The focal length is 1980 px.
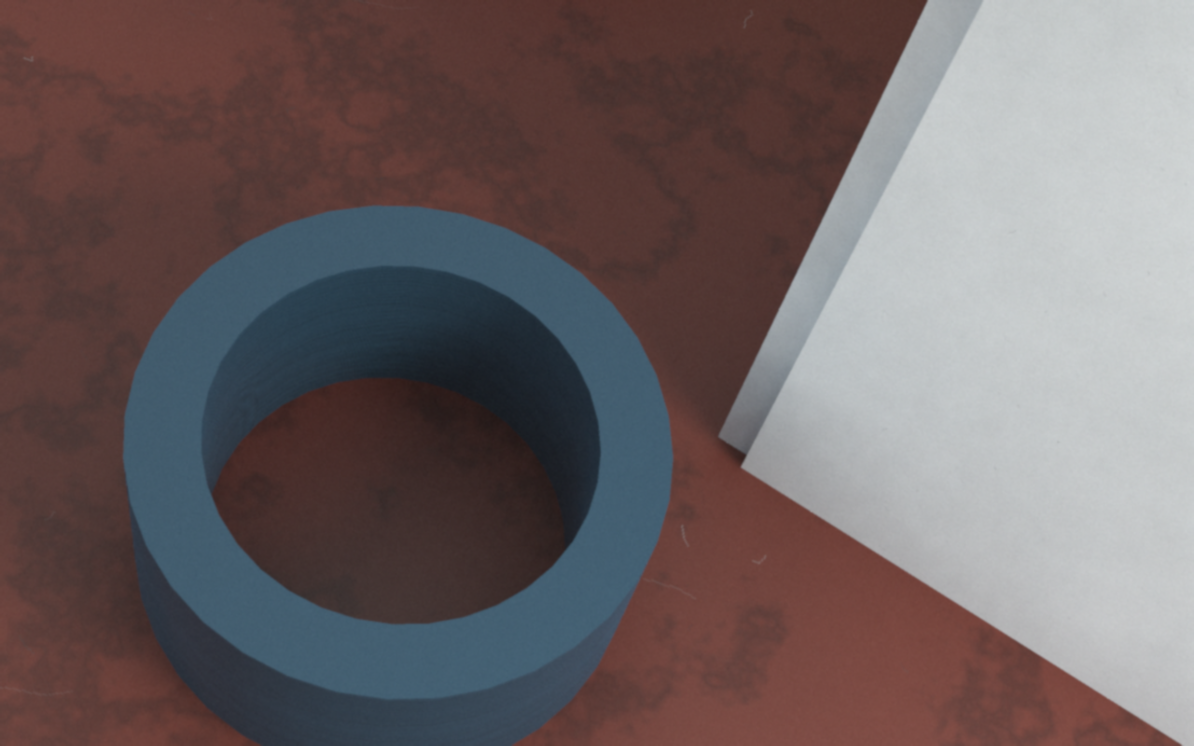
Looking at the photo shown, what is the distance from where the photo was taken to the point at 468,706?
0.362 metres

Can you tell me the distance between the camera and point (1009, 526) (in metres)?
0.398

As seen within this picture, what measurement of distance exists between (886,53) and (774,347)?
13.0cm

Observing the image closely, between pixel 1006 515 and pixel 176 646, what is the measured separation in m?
0.166

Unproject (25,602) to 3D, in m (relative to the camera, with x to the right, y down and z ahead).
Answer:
(-0.115, 0.046, 0.399)

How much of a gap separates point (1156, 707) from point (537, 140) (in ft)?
0.626

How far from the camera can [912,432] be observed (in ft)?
1.287

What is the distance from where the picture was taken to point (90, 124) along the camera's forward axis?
45.5cm

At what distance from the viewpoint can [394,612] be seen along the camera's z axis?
16.17 inches

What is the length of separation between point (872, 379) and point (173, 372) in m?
0.135

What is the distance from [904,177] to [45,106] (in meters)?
0.217

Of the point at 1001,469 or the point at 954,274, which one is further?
the point at 1001,469

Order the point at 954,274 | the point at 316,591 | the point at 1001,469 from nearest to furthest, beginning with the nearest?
the point at 954,274, the point at 1001,469, the point at 316,591

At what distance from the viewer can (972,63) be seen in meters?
0.308

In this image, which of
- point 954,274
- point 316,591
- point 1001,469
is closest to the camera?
point 954,274

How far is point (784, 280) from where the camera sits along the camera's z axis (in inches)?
18.30

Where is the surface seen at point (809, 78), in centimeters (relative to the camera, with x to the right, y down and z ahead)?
(5.3, -7.4, 49.4)

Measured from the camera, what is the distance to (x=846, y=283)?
1.206ft

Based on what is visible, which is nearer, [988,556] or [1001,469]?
[1001,469]

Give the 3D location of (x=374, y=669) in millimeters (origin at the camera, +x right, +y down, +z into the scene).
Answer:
(-40, 53, 354)

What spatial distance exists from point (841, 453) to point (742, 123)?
0.352 feet

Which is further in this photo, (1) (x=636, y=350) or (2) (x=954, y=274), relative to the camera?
(1) (x=636, y=350)

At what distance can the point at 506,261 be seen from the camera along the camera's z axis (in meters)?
0.399
